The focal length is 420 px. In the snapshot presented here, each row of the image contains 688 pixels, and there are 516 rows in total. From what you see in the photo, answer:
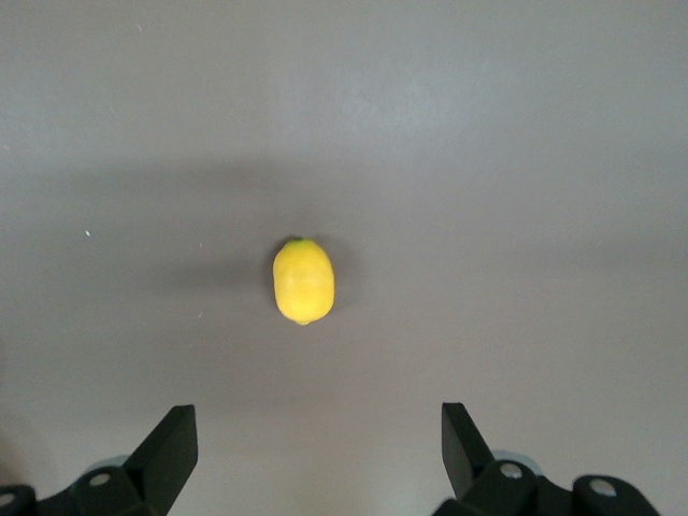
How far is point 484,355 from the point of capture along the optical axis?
0.500 metres

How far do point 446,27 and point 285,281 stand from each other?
28.8 centimetres

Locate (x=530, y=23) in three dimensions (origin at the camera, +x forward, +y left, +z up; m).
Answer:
(0.396, -0.177, 0.228)

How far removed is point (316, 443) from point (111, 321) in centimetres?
28.6

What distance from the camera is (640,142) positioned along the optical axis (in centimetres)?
43.5

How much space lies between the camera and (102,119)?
1.325ft

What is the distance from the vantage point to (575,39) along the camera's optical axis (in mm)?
402

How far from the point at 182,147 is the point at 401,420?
40.6 cm

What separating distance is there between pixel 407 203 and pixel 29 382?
1.582 ft

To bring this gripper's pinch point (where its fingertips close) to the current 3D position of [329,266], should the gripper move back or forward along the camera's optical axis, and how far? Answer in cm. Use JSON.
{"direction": "forward", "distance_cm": 25.5}

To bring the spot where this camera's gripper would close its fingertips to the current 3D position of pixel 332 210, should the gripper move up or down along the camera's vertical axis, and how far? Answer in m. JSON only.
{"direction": "up", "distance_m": 0.112}

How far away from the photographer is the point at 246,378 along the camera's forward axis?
49.4cm

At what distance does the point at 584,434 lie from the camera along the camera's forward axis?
1.777 ft

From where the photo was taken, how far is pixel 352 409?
0.513m

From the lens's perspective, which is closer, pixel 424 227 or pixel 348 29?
pixel 348 29

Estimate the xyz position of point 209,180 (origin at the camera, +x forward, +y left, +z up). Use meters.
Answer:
(0.426, 0.141, 0.082)

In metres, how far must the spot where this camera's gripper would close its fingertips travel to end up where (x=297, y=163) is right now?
0.308

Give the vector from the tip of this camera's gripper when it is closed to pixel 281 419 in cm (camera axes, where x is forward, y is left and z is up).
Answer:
(34.9, 7.0, -13.8)

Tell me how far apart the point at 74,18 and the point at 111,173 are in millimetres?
140

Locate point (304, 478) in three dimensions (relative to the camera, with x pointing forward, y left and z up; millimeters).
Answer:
(541, 55, -287)

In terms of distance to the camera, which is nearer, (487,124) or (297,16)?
(297,16)

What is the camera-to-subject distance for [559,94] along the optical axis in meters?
0.417

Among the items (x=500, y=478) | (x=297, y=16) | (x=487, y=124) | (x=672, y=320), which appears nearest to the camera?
(x=500, y=478)

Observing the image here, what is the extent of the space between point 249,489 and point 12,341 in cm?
33.6

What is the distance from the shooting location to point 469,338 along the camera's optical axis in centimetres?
49.2

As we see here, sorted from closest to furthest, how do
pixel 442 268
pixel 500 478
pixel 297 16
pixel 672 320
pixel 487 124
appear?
pixel 500 478 → pixel 297 16 → pixel 487 124 → pixel 442 268 → pixel 672 320
